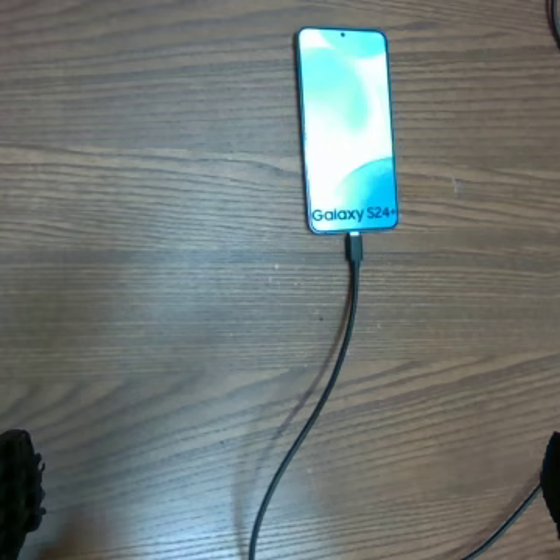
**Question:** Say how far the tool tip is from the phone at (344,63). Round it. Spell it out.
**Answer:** Thirty-six centimetres.

